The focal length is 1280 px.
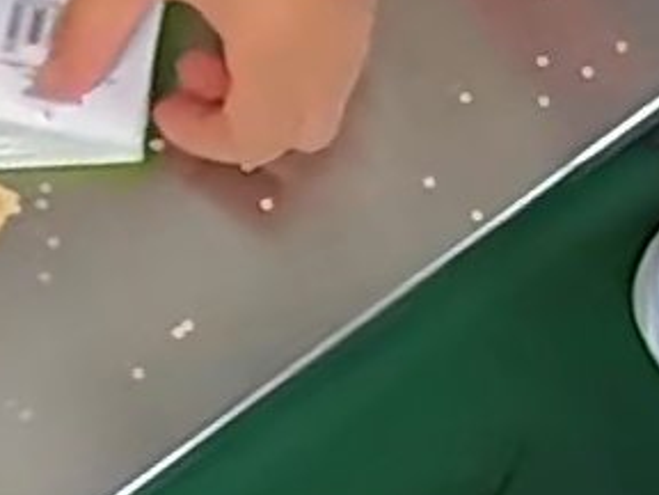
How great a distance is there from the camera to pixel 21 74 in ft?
1.239

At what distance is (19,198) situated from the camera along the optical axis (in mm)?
390

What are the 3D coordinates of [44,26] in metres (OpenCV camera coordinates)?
(-0.081, -0.063, 0.382)

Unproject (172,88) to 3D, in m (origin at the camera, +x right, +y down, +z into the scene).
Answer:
(-0.045, -0.046, 0.385)

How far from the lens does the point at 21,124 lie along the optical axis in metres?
0.376

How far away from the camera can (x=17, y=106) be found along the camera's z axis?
1.234 feet

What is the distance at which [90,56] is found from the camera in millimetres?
352

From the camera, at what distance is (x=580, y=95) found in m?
0.744

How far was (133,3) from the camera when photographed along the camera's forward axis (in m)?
0.342

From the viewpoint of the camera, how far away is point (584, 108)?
745 millimetres

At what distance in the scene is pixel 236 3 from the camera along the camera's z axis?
0.329 m
